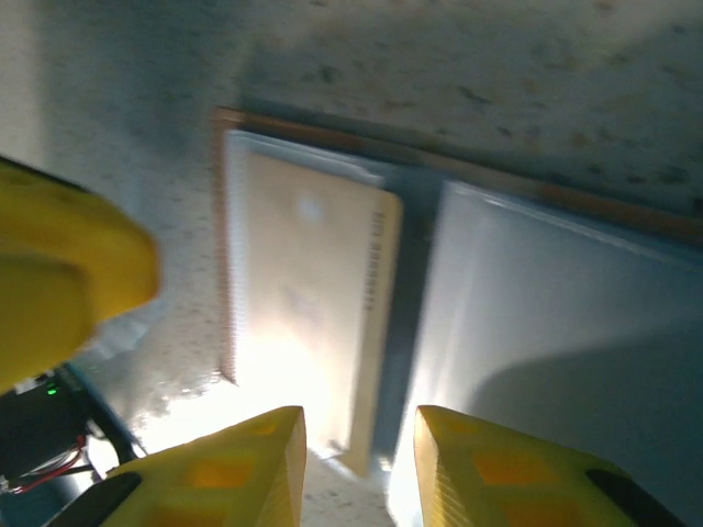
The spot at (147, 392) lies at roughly 26.1 centimetres from the camera.
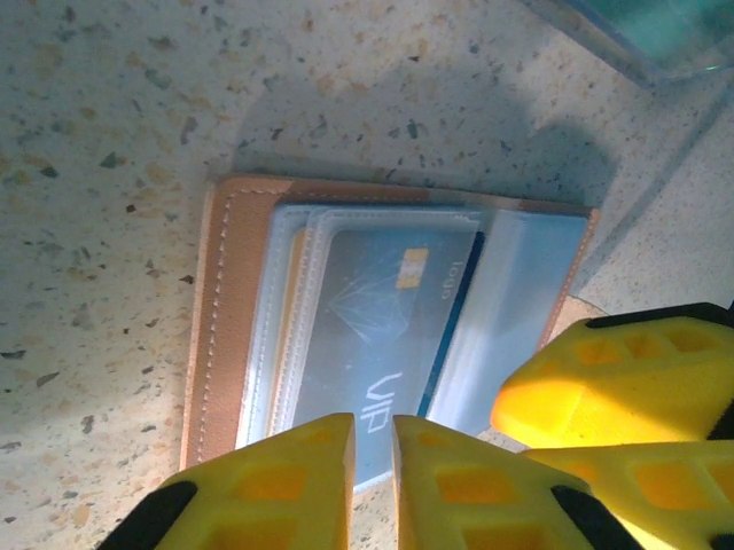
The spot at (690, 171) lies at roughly 24.8 centimetres from the camera.
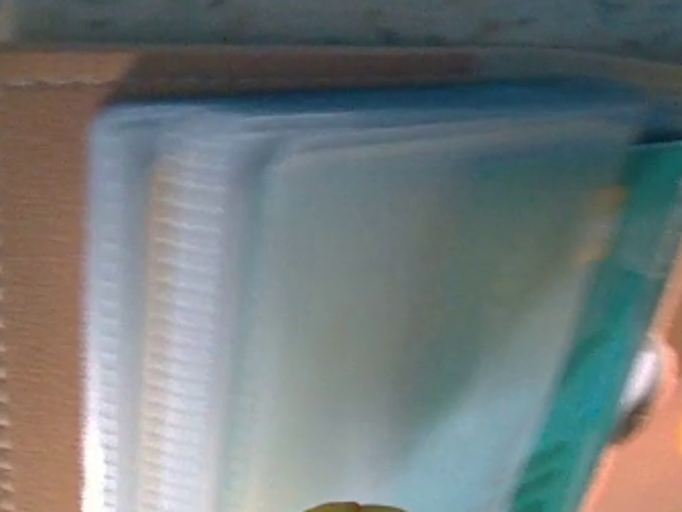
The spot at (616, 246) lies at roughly 10.7 centimetres from the camera.
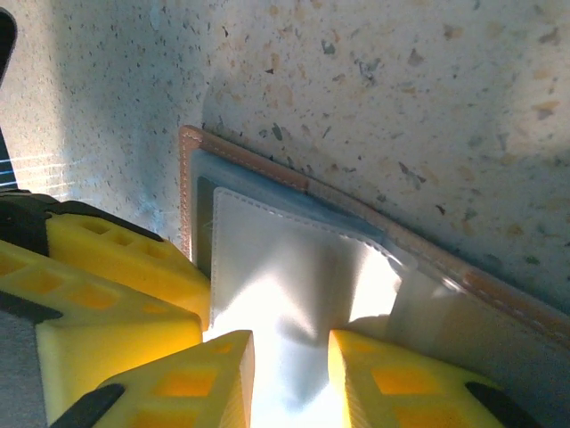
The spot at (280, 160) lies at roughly 9.9 centimetres from the camera.
